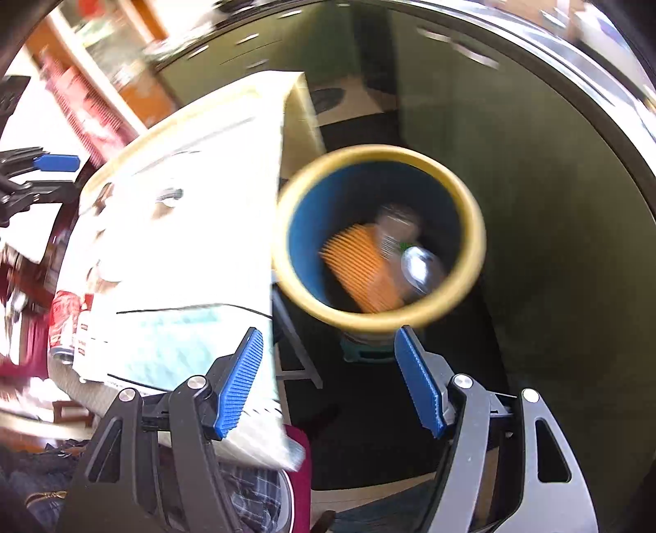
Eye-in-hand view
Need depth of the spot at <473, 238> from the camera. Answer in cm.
21.5 cm
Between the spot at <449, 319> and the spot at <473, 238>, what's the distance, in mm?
622 mm
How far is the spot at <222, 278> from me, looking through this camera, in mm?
213 mm
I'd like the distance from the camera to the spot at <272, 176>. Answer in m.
0.295 m
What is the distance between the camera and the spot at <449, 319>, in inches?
29.4 in
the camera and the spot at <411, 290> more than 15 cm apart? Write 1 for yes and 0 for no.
1
